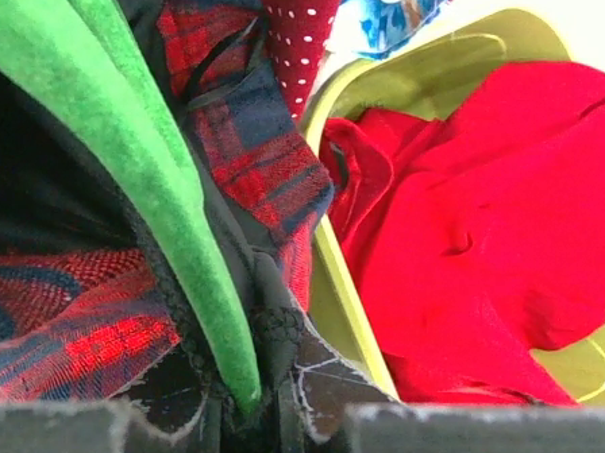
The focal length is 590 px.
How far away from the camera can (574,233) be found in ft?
1.66

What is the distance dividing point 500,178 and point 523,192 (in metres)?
0.05

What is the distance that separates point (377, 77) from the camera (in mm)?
528

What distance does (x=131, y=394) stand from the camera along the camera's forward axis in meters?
0.08

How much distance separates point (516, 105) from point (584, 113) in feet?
0.16

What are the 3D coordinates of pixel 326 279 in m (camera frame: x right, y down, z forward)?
(0.014, 0.033, 0.363)

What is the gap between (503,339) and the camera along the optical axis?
0.42m

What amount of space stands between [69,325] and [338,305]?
235 millimetres

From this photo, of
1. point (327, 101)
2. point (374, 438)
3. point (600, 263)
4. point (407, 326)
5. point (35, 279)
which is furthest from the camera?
point (600, 263)

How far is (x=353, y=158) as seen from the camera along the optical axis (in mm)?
402

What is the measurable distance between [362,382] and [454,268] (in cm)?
39.5

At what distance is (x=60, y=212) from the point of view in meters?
0.14

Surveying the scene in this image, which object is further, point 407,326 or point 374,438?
point 407,326

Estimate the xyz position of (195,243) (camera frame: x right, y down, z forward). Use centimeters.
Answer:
(-1.5, 0.2, 8.0)

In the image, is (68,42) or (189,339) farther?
(189,339)

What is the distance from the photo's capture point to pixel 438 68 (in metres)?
0.53

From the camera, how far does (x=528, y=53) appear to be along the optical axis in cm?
48.0
